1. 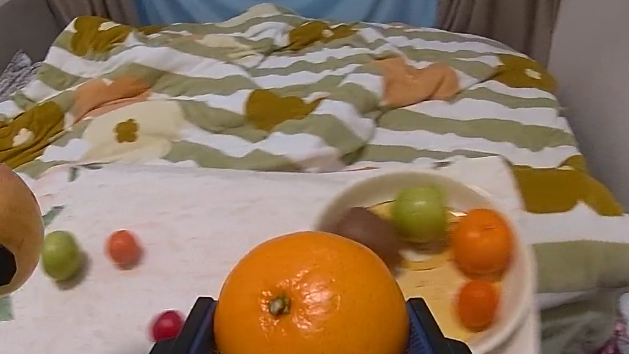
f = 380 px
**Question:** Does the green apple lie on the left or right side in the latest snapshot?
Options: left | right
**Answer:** right

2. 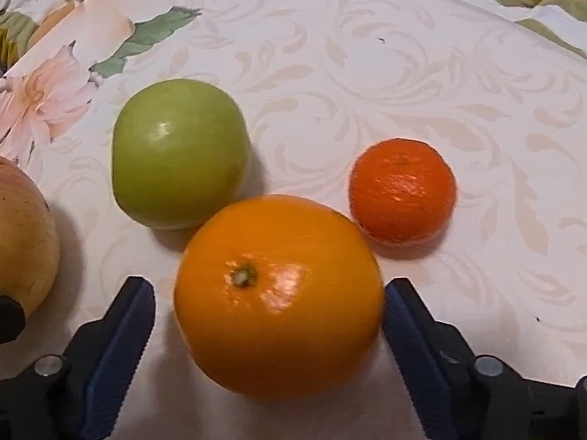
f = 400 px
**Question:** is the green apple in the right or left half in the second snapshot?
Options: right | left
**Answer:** left

